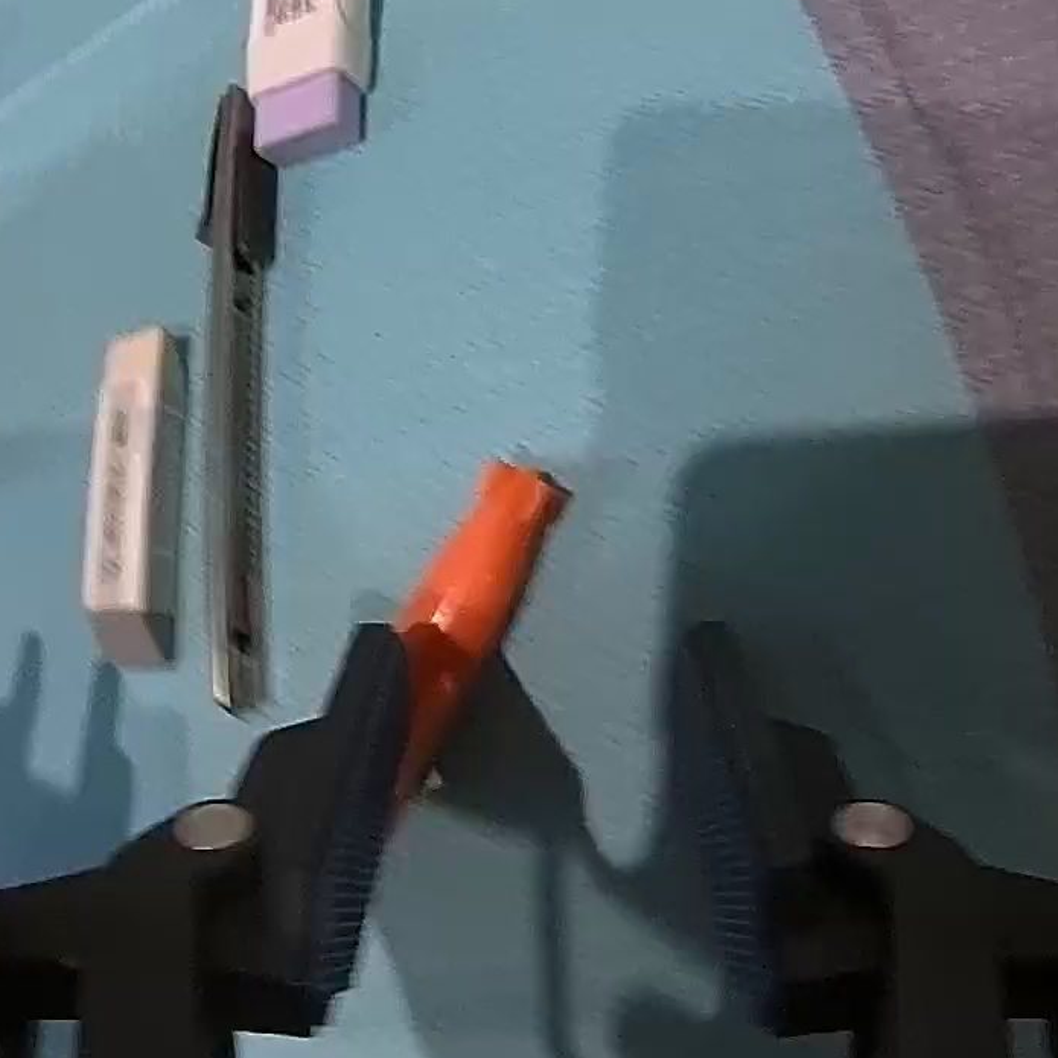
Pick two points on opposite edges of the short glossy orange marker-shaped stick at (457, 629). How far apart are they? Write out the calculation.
Physical size: about 1.4 cm
Edge pixels: (407, 601), (494, 649)
Apparent size = sqrt((494 - 407)^2 + (649 - 601)^2) = 99 px
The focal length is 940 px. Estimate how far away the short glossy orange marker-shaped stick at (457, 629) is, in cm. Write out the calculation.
Distance = focal length * physical size / apparent size = 940 * 1.4 / 99 = 13.3 cm
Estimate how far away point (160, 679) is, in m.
0.16
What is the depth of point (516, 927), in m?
0.12
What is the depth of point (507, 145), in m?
0.16
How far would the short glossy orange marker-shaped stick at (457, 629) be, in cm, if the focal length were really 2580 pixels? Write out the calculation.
Distance = focal length * physical size / apparent size = 2580 * 1.4 / 99 = 36.5 cm
